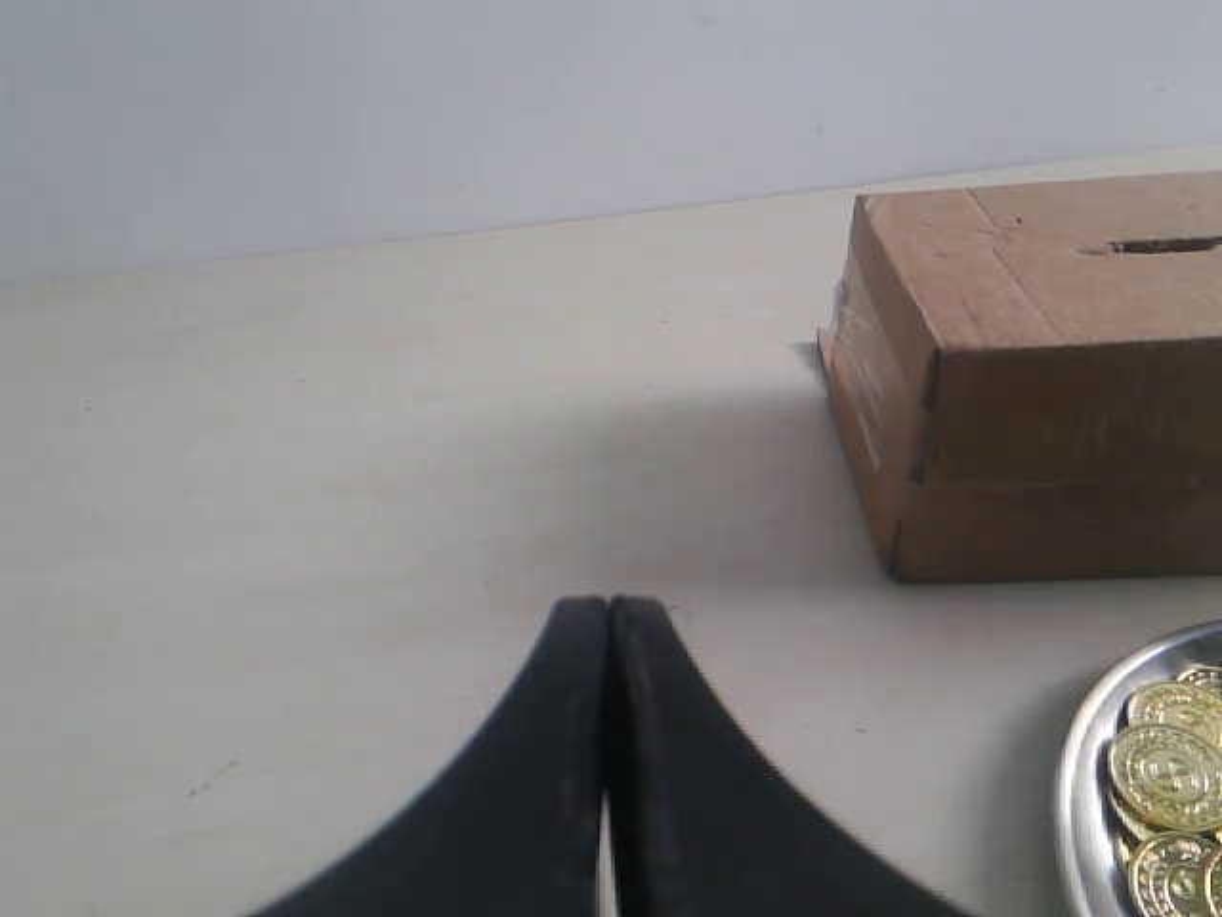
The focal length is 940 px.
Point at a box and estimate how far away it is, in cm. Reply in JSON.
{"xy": [1041, 402], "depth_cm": 30.8}
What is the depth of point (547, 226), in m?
0.68
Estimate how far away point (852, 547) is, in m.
0.38
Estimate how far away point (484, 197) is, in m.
0.67
